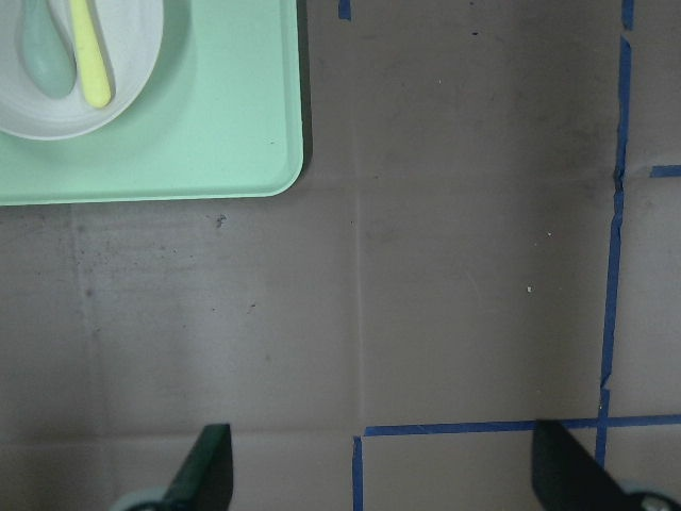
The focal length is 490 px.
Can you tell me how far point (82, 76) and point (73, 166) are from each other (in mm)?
77

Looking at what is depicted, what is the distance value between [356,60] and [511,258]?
0.732 feet

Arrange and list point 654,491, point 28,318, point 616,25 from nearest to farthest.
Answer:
point 616,25 → point 28,318 → point 654,491

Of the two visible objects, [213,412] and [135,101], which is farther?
[213,412]

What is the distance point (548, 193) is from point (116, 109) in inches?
14.98

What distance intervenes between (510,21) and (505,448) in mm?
396

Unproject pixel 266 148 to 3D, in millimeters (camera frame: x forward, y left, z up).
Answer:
(430, 66, 94)

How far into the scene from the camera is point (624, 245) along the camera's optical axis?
1.484 ft

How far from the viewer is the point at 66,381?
46.9 cm

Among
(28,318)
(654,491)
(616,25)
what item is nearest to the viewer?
(616,25)

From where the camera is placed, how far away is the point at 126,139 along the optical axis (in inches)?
16.81

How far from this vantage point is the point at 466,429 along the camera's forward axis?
487 mm

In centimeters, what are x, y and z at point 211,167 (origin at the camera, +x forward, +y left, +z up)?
(43.3, 11.5, 7.8)

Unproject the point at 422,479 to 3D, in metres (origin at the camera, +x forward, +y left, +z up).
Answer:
(0.496, -0.082, -0.224)

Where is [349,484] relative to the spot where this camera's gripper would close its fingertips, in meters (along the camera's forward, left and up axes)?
(0.336, 0.005, -0.172)

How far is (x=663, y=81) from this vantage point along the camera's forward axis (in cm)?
42.5

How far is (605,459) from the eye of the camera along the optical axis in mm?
494

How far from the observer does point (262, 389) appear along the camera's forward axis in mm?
475

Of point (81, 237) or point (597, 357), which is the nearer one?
point (81, 237)

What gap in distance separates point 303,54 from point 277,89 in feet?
0.120

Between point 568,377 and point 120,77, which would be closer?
point 120,77

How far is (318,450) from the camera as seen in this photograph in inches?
19.24

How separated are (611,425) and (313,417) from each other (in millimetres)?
295

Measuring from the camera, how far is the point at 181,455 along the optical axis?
487mm

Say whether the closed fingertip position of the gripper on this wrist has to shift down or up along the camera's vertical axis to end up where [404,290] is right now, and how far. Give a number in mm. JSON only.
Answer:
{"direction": "up", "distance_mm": 27}

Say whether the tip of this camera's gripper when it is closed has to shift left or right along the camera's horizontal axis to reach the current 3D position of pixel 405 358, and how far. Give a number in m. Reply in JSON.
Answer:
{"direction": "right", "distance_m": 0.049}

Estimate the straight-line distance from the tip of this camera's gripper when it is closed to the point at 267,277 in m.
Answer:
0.306
